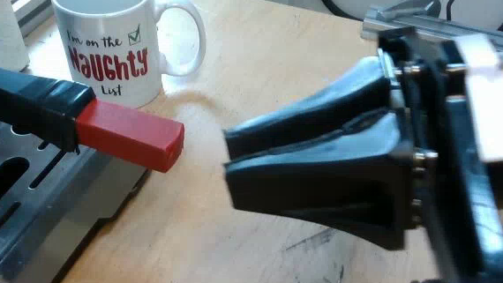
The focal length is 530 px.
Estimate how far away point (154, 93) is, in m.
0.497
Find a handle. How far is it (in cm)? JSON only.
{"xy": [168, 68], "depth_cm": 49.9}
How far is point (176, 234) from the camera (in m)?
0.397
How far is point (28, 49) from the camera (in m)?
0.541
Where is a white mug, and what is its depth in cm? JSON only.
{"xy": [107, 19], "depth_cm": 41.8}
